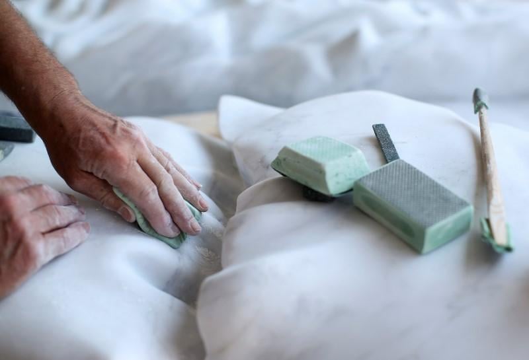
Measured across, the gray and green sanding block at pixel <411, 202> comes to 5.3 cm.
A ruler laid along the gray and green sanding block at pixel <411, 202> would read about 8.8 cm.
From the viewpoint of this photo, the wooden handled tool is 73.6 cm away.
